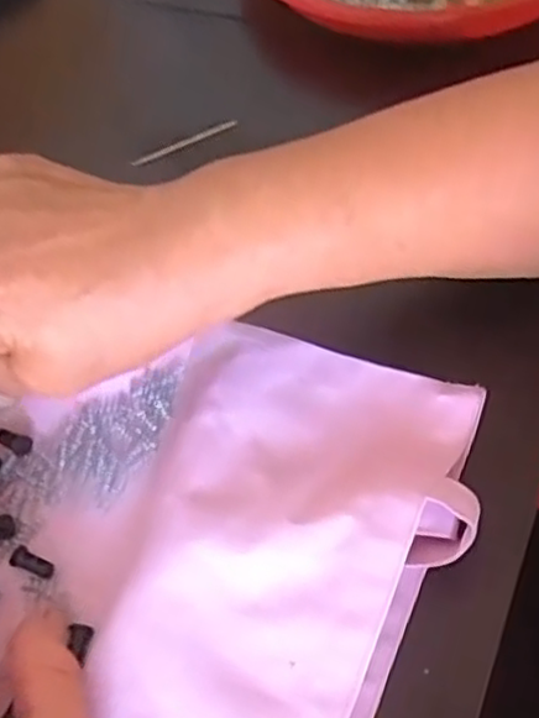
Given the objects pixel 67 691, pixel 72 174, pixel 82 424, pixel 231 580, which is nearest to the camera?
pixel 67 691

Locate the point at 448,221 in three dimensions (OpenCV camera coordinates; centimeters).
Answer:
(6.4, -4.8, 29.2)

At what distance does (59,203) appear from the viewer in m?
0.295

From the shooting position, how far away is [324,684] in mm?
263

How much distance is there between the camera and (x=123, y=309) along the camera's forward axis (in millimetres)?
284

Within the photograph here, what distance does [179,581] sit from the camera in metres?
0.289

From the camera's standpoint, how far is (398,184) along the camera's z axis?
287 millimetres

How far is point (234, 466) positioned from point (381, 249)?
99 millimetres

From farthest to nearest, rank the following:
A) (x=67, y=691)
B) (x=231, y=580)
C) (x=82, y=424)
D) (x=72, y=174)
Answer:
(x=82, y=424) > (x=72, y=174) > (x=231, y=580) > (x=67, y=691)

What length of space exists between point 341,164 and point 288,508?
122 millimetres

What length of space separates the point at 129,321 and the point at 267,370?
76 mm

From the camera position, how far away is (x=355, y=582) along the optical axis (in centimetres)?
27.5

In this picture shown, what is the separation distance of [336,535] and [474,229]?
0.120 m

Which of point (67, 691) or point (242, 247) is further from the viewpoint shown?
point (242, 247)

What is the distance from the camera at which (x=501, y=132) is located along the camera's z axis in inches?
11.46

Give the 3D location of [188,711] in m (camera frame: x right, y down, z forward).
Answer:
(-0.026, 0.115, 0.262)

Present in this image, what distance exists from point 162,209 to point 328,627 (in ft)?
0.498

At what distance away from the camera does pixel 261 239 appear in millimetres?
286

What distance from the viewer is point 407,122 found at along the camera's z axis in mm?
301

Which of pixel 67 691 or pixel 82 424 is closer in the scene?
pixel 67 691

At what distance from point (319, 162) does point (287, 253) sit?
0.111 ft

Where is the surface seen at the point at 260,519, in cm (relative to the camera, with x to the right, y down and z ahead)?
(-0.2, 5.8, 29.4)

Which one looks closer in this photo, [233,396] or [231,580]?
[231,580]
